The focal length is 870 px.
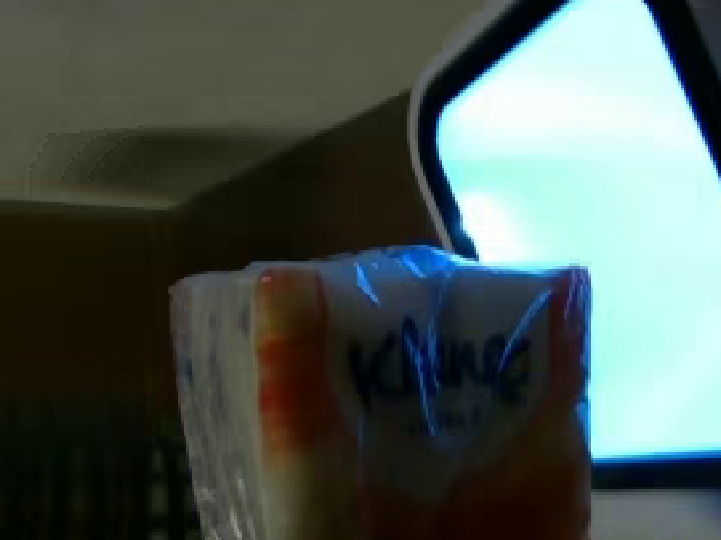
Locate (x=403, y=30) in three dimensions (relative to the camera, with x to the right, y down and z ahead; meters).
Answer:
(0.015, -0.085, 0.313)

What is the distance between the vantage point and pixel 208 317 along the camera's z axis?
10.1 cm

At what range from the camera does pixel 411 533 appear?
8.7cm

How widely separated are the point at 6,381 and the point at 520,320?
0.863 m

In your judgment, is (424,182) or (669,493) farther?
(424,182)

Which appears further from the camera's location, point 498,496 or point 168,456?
point 168,456

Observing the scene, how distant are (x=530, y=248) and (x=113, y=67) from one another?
277mm

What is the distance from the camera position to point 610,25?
12.8 centimetres

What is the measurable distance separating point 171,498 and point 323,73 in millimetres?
268

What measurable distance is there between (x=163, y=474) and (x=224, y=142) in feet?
0.680

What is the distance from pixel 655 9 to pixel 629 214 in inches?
1.15

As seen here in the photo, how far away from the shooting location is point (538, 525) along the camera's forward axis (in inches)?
3.66

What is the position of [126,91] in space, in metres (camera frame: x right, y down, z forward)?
(-0.115, -0.087, 0.422)

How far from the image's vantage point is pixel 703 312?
0.125m

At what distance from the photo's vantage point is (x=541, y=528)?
9.3cm

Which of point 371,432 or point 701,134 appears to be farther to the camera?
point 701,134

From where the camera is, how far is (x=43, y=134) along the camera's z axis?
0.539 meters

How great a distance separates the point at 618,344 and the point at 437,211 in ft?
0.170

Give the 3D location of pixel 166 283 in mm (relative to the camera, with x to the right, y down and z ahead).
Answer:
(-207, 15, 910)

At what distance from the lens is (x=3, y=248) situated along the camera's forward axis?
2.849ft

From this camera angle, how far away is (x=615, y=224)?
135 mm

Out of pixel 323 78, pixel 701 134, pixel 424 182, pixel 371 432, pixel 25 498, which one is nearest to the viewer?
pixel 371 432

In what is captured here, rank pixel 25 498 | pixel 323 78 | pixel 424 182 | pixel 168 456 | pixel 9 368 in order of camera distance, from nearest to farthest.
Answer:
pixel 424 182 → pixel 323 78 → pixel 25 498 → pixel 168 456 → pixel 9 368
